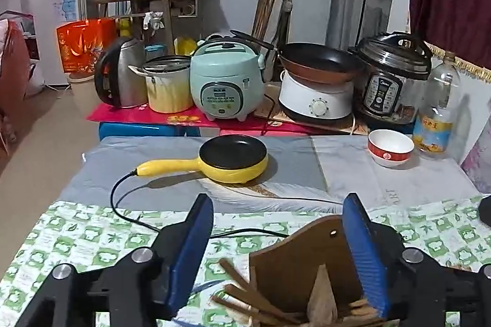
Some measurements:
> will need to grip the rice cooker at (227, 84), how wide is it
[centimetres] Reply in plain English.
The breadth of the rice cooker at (227, 84) is about 20.3 centimetres.
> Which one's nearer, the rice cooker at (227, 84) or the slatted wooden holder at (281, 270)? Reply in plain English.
Comparing the rice cooker at (227, 84) and the slatted wooden holder at (281, 270), the smaller distance from the camera belongs to the slatted wooden holder.
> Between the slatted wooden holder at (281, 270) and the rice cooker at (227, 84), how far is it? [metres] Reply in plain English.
The segment joining the rice cooker at (227, 84) and the slatted wooden holder at (281, 270) has a length of 0.563 metres.
